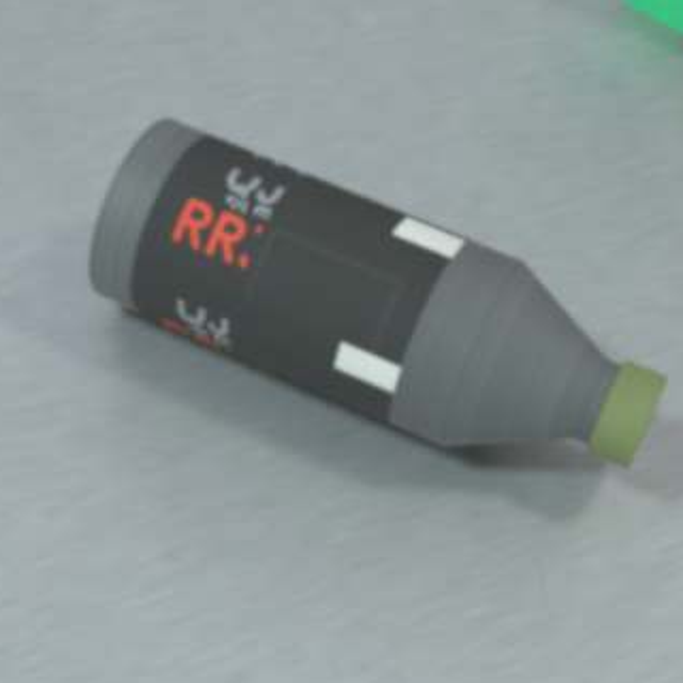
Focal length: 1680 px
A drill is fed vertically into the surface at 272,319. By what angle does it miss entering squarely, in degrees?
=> approximately 72 degrees
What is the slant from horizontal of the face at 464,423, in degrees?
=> approximately 87 degrees
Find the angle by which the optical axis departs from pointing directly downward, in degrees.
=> approximately 42 degrees
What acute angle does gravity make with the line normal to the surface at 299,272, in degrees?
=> approximately 40 degrees
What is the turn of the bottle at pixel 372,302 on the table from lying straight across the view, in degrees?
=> approximately 25 degrees
